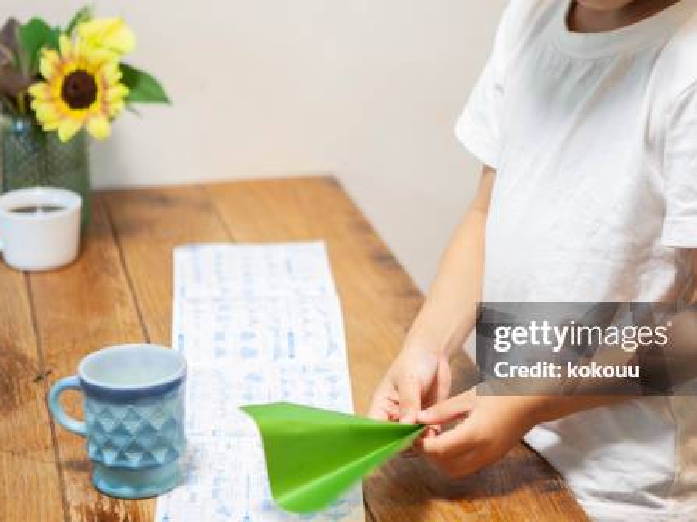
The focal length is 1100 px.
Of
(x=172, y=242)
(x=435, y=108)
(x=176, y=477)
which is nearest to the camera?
(x=176, y=477)

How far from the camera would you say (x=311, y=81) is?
1.56m

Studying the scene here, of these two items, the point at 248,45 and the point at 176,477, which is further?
the point at 248,45

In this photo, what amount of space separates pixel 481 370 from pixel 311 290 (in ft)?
0.79

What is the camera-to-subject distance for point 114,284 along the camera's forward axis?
1.26 metres

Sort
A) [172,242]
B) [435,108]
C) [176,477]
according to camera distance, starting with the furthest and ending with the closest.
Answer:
1. [435,108]
2. [172,242]
3. [176,477]

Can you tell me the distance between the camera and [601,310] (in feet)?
3.17

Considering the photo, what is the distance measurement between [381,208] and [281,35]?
313mm

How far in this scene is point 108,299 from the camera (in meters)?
1.22

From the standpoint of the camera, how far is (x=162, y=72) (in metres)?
1.50

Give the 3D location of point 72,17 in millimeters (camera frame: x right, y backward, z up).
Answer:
(-358, -1441, 316)

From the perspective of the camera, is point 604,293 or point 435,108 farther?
point 435,108

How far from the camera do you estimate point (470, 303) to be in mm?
1096

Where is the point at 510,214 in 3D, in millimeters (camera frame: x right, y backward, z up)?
(151, -1020, 43)

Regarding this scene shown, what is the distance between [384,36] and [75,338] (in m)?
0.67

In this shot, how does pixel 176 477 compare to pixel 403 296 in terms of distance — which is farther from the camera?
pixel 403 296

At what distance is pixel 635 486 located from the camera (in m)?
0.97

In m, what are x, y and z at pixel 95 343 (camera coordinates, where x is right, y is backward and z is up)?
(-0.25, -1.12, -0.08)

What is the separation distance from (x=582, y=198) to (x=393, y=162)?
2.36 ft

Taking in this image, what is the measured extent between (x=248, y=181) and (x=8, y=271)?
0.41 meters

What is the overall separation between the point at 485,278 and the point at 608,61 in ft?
0.81

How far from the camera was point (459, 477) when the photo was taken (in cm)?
88

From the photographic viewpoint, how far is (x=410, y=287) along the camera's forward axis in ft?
4.14
